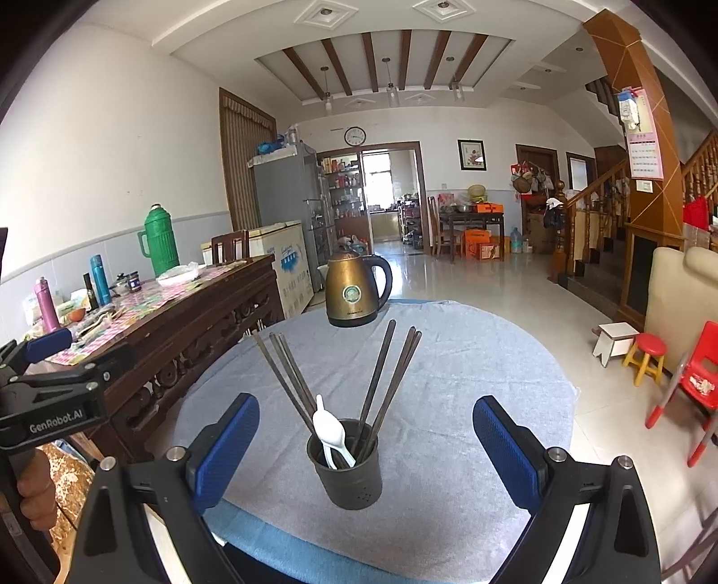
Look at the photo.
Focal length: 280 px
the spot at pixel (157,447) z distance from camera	0.4 m
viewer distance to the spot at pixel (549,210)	2.4 m
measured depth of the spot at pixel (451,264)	3.8 m
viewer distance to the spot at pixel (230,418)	0.1 m
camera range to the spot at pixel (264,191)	2.8 m
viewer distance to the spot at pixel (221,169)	2.2 m
